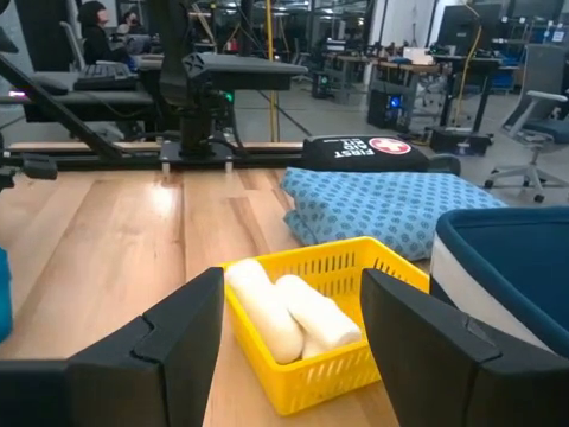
> depth check: the basket seen at (x=333, y=378) vs the spot at (x=7, y=303), which is farther
spot at (x=7, y=303)
> depth check: the spot at (x=59, y=292) vs the spot at (x=202, y=344), which is farther
spot at (x=59, y=292)
> depth check: the spot at (x=179, y=59) vs the spot at (x=46, y=209), which is farther
spot at (x=179, y=59)
